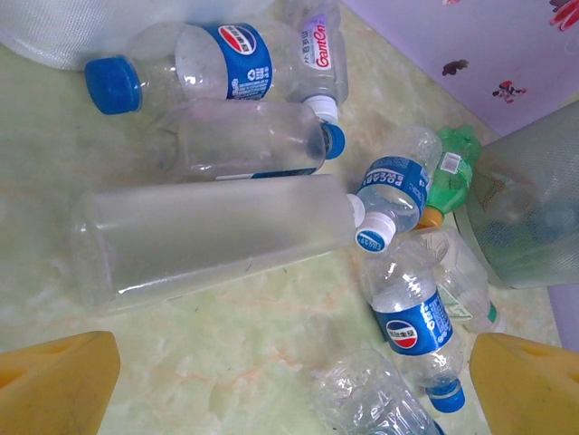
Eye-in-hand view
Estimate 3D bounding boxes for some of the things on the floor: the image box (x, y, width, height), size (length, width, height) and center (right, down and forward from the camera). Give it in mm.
- frosted plastic bottle: [71, 175, 292, 138], [191, 53, 57], [-28, 10, 229] mm
- frosted plastic bottle: [145, 99, 200, 81], [156, 48, 55], [-20, -46, 258] mm

